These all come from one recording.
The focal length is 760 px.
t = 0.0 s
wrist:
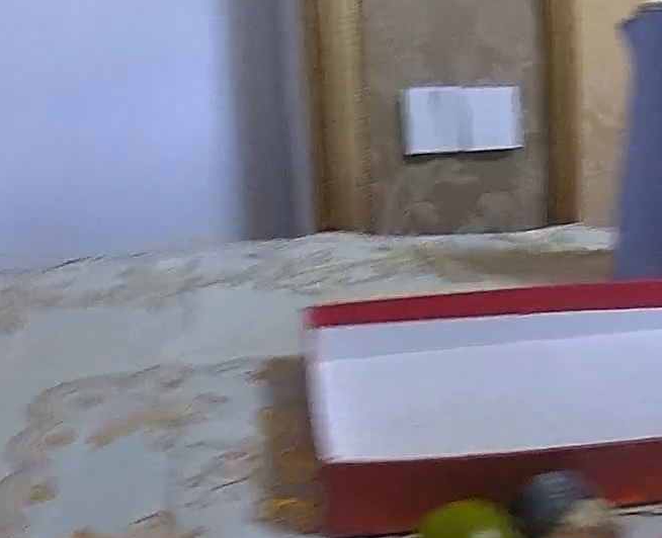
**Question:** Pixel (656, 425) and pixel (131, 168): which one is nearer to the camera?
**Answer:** pixel (656, 425)

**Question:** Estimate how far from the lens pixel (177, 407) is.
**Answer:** approx. 40.7 centimetres

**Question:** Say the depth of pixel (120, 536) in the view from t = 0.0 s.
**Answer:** approx. 28.9 centimetres

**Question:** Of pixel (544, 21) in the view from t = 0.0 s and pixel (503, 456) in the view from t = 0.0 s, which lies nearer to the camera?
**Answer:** pixel (503, 456) in the view from t = 0.0 s

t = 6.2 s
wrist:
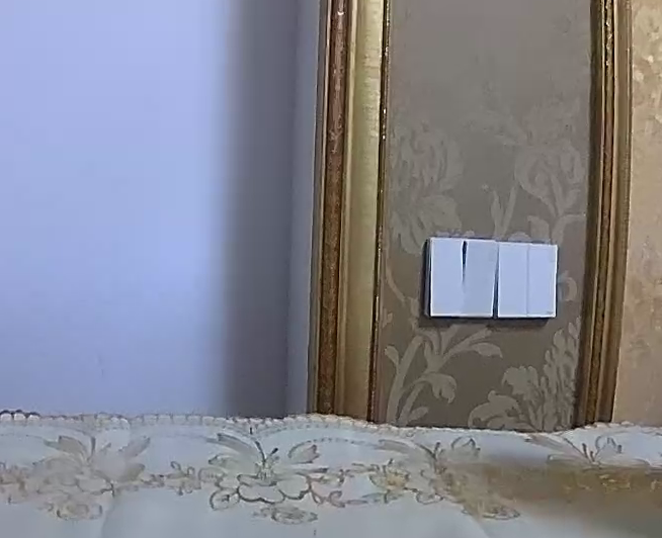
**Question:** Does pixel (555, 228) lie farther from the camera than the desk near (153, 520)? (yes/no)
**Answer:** yes

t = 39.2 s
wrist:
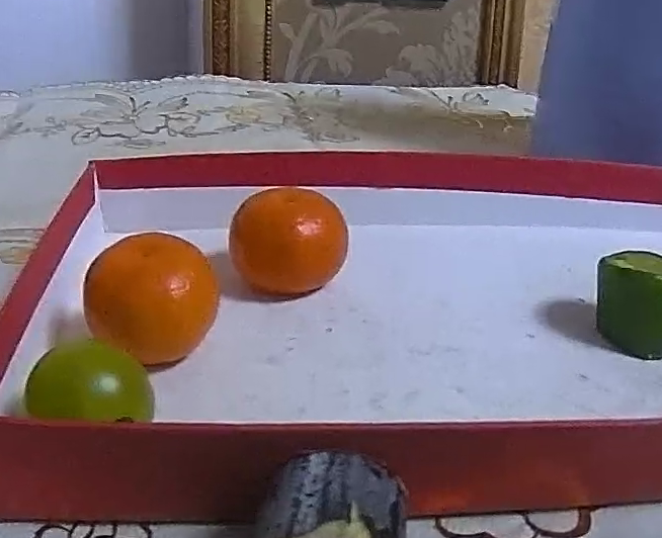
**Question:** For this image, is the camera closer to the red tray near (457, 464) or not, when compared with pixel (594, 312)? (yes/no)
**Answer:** yes

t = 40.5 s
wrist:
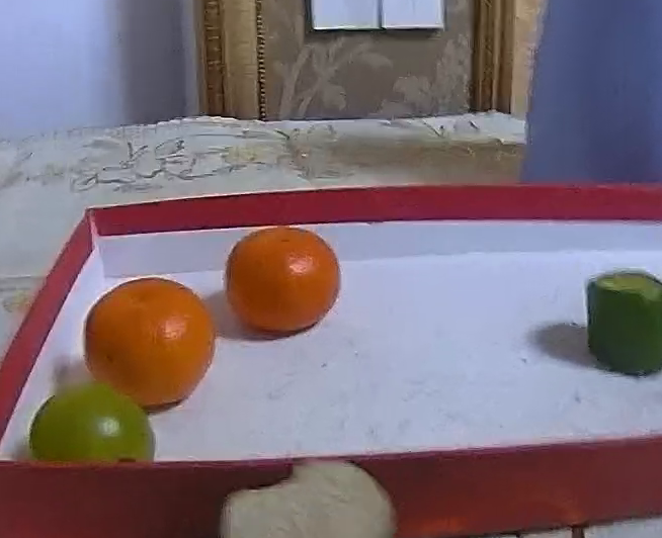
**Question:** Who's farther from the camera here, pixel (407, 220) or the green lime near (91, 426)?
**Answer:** pixel (407, 220)

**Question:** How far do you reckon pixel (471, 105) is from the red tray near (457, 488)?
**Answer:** approx. 87.5 centimetres

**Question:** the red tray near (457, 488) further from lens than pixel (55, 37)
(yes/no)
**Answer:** no

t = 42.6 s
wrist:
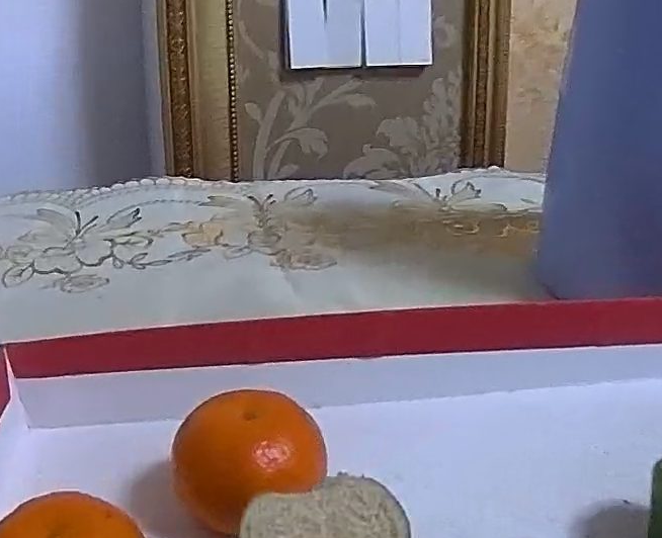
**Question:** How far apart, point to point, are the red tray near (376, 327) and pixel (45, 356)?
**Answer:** approx. 11.8 centimetres

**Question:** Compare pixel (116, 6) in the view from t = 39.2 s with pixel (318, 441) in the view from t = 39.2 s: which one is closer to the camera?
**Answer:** pixel (318, 441) in the view from t = 39.2 s

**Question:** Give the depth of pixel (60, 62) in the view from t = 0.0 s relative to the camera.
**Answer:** approx. 94.9 centimetres

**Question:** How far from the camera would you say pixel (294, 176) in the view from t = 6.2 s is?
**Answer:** approx. 87.9 centimetres

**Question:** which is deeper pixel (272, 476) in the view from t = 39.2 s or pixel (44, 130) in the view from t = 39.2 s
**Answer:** pixel (44, 130) in the view from t = 39.2 s

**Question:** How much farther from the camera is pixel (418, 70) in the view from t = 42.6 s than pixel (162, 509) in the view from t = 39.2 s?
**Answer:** 69.2 centimetres

